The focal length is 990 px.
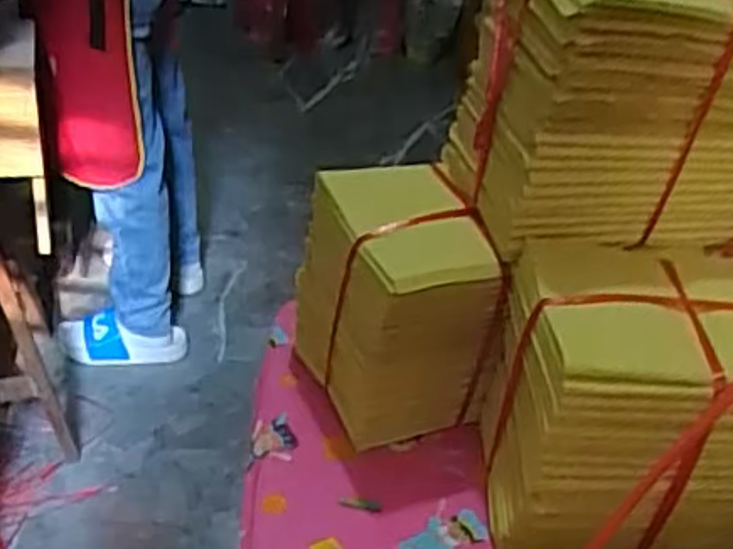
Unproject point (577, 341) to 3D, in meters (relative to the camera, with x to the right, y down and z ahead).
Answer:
(0.116, 0.038, 0.551)

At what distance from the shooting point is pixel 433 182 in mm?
645

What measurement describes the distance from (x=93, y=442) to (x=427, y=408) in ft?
3.657

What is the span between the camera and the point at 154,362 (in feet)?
5.920

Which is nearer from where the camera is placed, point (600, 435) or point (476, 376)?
point (600, 435)

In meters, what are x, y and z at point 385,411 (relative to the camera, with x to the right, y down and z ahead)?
(0.012, 0.093, 0.665)

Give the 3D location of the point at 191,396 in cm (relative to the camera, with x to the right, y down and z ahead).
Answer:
(-31.6, 22.0, 175.6)

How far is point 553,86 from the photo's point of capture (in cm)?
53.3

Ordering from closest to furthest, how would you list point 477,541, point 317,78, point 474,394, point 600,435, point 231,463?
point 600,435, point 477,541, point 474,394, point 231,463, point 317,78

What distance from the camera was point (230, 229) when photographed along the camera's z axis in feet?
7.070

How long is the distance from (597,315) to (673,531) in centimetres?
13.8

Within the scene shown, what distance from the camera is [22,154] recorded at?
1459 mm

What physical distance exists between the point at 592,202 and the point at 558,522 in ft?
0.604

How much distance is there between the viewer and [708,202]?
1.964 feet

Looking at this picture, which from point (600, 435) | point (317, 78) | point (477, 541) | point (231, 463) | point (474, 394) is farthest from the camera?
point (317, 78)

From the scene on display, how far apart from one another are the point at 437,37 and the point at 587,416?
2387 mm

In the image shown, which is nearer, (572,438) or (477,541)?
(572,438)

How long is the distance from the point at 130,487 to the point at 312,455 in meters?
1.027

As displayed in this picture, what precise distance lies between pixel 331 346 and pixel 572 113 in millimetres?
212

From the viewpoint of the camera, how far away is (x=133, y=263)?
176.4cm

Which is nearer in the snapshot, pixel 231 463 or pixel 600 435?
pixel 600 435

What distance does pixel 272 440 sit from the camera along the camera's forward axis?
25.45 inches

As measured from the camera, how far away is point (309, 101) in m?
2.741
